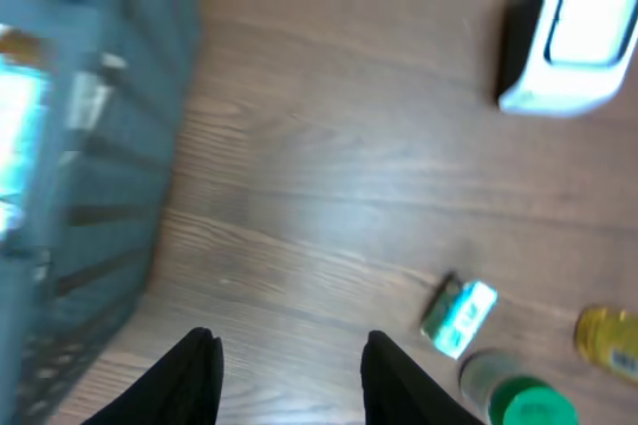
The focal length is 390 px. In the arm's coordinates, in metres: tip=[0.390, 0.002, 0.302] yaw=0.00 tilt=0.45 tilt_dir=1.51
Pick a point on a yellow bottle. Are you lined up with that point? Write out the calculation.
Yellow bottle: pixel (618, 337)
Going straight down, the gripper lands at: (277, 242)
Error right in the image ≈ 0.322 m
Error up in the image ≈ -0.083 m
Image right, in the arm's axes = (cos(yaw), sin(yaw)) = (cos(0.00), sin(0.00)) = (1.000, 0.000)
Image up, in the arm's axes = (-sin(yaw), cos(yaw)) = (0.000, 1.000)
Move = error right × image right + error up × image up = 0.322 × (1.000, 0.000) + (-0.083) × (0.000, 1.000) = (0.322, -0.083) m
Goal = tip + move = (0.390, 0.002) + (0.322, -0.083) = (0.712, -0.081) m
Length of the move = √(0.322² + (-0.083)²) = 0.333 m
Lined up (within 0.02 m)? 0.333 ≥ 0.02, so no
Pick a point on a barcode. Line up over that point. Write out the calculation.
Barcode: pixel (625, 364)
Going straight down, the gripper lands at: (277, 242)
Error right in the image ≈ 0.317 m
Error up in the image ≈ -0.103 m
Image right, in the arm's axes = (cos(yaw), sin(yaw)) = (cos(0.00), sin(0.00)) = (1.000, 0.000)
Image up, in the arm's axes = (-sin(yaw), cos(yaw)) = (0.000, 1.000)
Move = error right × image right + error up × image up = 0.317 × (1.000, 0.000) + (-0.103) × (0.000, 1.000) = (0.317, -0.103) m
Goal = tip + move = (0.390, 0.002) + (0.317, -0.103) = (0.707, -0.101) m
Length of the move = √(0.317² + (-0.103)²) = 0.333 m
Lined up to begin with (within 0.02 m)? 0.333 ≥ 0.02, so no
